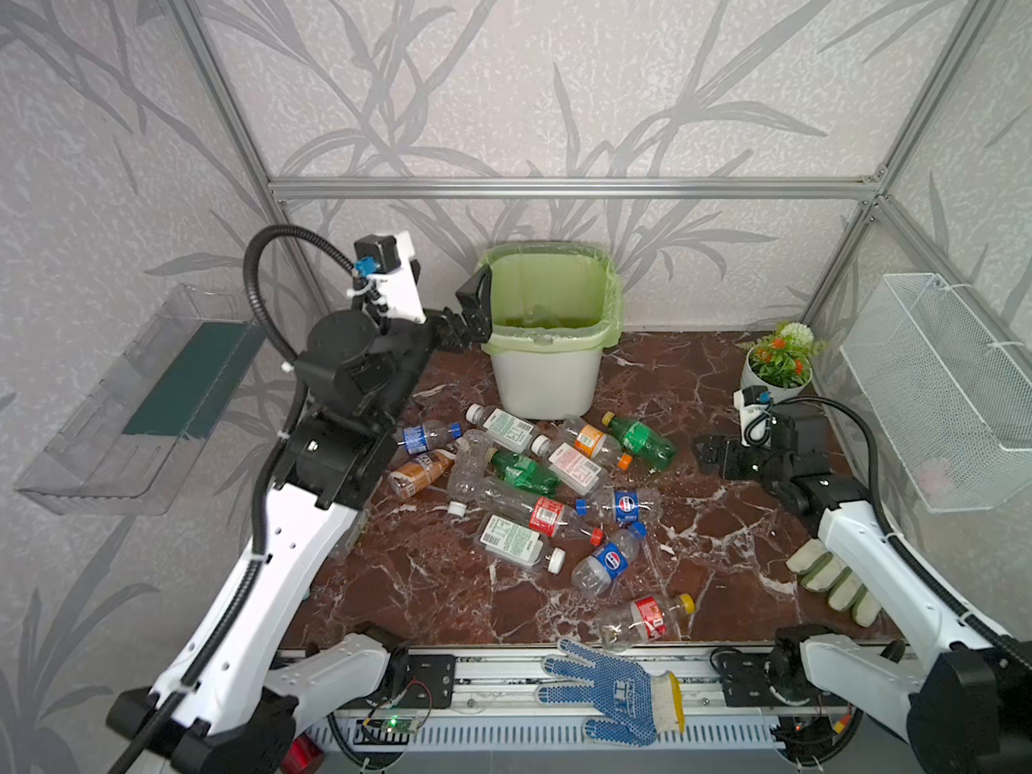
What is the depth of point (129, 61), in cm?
67.8
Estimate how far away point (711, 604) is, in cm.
83.3
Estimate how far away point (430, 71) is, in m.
0.83
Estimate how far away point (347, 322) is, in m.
0.42
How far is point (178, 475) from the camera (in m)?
0.61
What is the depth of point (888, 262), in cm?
98.5
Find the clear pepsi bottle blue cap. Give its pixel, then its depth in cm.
(608, 564), 81.9 cm
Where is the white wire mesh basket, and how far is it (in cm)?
(968, 420), 64.4 cm
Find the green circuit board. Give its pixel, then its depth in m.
(393, 723), 0.720 m
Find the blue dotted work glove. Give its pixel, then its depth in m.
(645, 704), 0.725 m
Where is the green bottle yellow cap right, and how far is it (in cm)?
(656, 452), 96.1 cm
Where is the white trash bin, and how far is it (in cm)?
(530, 385), 99.3 cm
